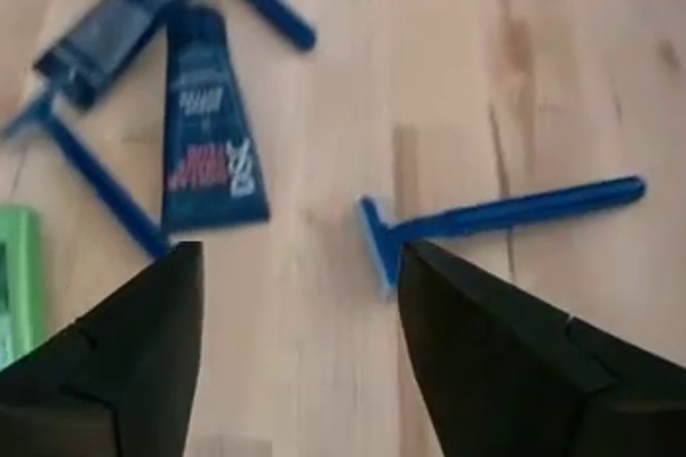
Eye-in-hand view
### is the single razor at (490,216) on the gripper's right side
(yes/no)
Yes

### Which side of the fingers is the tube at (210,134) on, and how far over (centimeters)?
Left by 3 cm

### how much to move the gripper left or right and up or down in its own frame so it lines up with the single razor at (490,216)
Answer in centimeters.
Right by 8 cm, down by 5 cm

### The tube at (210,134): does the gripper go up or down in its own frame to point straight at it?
Down

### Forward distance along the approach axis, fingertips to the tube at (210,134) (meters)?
0.17 m

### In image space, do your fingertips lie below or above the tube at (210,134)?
Below

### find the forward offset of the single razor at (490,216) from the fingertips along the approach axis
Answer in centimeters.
14 cm

